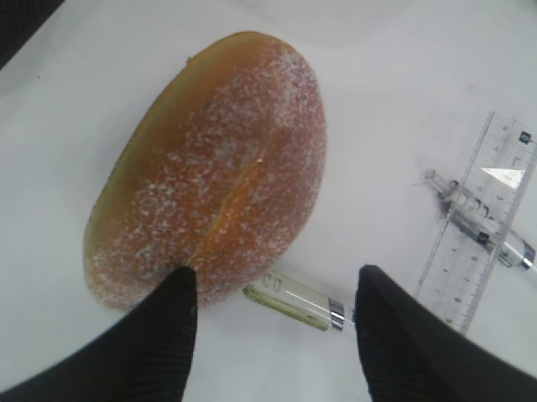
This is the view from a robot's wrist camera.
Operator: Find the depth of the bread. (Unit: centimeters)
Robot: 11.8 cm
Operator: As seen by the hand camera, should the hand move up or down to line up on the bread?
Robot: up
Operator: side-to-side offset of the bread from fingertips
(Unit: centimeters)
Robot: left: 1.9 cm
